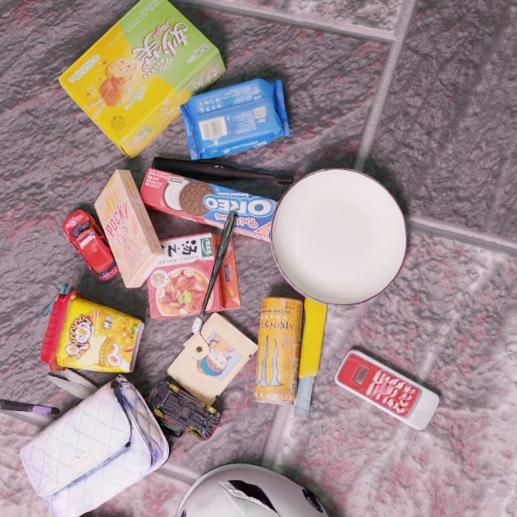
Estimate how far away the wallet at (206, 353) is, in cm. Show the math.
Opposite edges: (235, 326), (184, 389)
Actual size ≈ 11.6 cm
Size in the image = √((235 − 184)² + (389 − 326)²) = 81 px
Focal length ≈ 690 px
Distance = focal length × actual size ÷ size in the image = 690 × 11.6 ÷ 81 = 98.8 cm
